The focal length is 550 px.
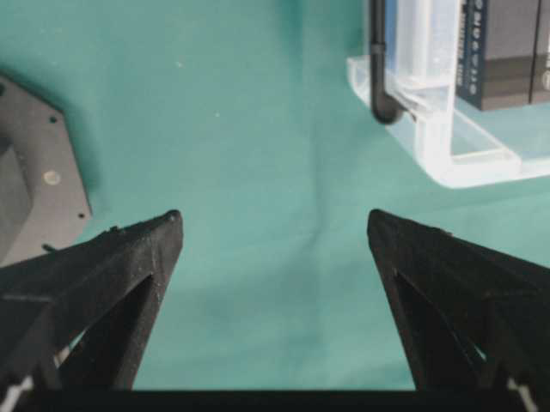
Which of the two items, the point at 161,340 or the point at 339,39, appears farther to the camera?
the point at 161,340

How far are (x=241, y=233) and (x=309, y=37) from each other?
0.176 metres

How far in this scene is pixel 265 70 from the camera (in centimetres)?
40.8

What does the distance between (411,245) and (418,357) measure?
1.03 inches

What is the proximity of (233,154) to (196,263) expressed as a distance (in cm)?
11.3

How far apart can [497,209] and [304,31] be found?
10.13 inches

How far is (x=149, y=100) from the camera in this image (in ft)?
1.333

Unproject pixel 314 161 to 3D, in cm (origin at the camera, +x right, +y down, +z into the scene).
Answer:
(4.0, -3.3, 45.6)

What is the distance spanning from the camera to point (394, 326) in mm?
559

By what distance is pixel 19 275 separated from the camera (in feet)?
0.349

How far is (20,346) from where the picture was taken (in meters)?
0.089

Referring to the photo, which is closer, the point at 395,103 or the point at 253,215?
the point at 395,103

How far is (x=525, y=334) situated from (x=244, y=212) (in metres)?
0.388

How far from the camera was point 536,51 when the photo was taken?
1.056 feet

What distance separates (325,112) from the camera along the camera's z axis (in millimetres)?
436

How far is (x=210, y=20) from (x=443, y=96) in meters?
0.188

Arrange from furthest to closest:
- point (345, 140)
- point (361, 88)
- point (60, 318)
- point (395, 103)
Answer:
point (345, 140)
point (361, 88)
point (395, 103)
point (60, 318)

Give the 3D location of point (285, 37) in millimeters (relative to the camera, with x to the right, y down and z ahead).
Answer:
(14, -121, 401)

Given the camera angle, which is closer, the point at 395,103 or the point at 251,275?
the point at 395,103

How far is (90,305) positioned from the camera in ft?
0.350

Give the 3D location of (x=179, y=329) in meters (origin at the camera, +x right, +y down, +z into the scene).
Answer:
(-0.084, 0.123, 0.526)

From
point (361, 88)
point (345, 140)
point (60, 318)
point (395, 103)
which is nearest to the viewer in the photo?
point (60, 318)

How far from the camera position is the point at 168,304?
1.668 feet
